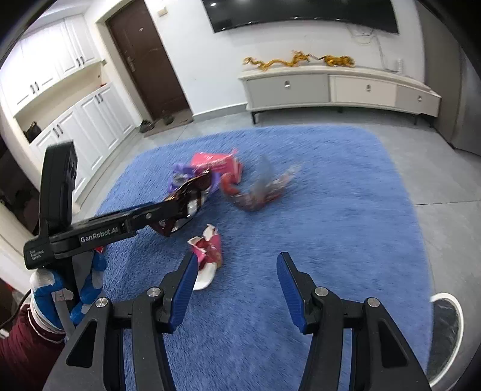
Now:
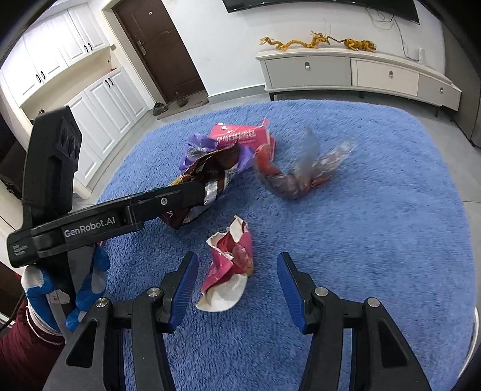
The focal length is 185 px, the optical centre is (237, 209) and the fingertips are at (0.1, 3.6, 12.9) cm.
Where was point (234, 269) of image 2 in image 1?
[206, 260]
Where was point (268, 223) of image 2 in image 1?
[234, 229]
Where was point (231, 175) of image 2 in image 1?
[207, 195]
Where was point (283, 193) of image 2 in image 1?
[242, 207]
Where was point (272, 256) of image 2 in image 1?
[235, 253]
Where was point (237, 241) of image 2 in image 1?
[209, 242]
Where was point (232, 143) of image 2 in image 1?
[207, 170]
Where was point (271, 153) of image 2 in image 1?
[238, 177]
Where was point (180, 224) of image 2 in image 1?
[170, 233]
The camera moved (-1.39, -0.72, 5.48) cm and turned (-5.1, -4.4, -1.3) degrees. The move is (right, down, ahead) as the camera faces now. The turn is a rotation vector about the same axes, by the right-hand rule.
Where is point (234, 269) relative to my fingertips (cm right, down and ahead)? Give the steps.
Match in image 1: (206, 260)
Lens distortion: small
Corrected for the turn = (206, 260) rotated by (5.1, 4.4, 1.3) degrees = (220, 242)
Shift in y = 242 - 269 = -27 px
Pixels from centre = 242 - 209 = 33 px
Depth = (focal length * move down - pixels from centre * move ahead) / shift = (185 * (-0.72) - 33 * 5.48) / (-27) = (-133.2 - 180.84) / (-27) = -314.04 / (-27) = 11.6 cm
Right of the camera = (x - centre x) * depth / focal length = (234 - 237) * 11.6 / 185 = -0.2 cm
Down from the camera = (y - centre y) * depth / focal length = (269 - 209) * 11.6 / 185 = 3.8 cm
From the fingertips = (right, down, depth) - fingertips = (-0.2, 3.8, 11.6) - (0.1, 3.6, 12.9) = (-0.3, 0.2, -1.3) cm
Between the fingers? yes
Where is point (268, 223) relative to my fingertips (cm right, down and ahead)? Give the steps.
Match in image 1: (234, 229)
Lens distortion: small
Corrected for the turn = (234, 229) rotated by (5.1, 4.4, 1.3) degrees = (248, 213)
Shift in x = 248 - 268 = -20 px
Pixels from centre = 248 - 237 = 11 px
Depth = (focal length * move right - pixels from centre * move ahead) / shift = (185 * (-1.39) - 11 * 5.48) / (-20) = (-257.15 - 60.28) / (-20) = -317.43 / (-20) = 15.9 cm
Right of the camera = (x - centre x) * depth / focal length = (268 - 237) * 15.9 / 185 = 2.7 cm
Down from the camera = (y - centre y) * depth / focal length = (223 - 209) * 15.9 / 185 = 1.2 cm
From the fingertips = (right, down, depth) - fingertips = (2.7, 1.2, 15.9) - (0.1, 3.6, 12.9) = (2.6, -2.4, 3.0) cm
Between the fingers? no
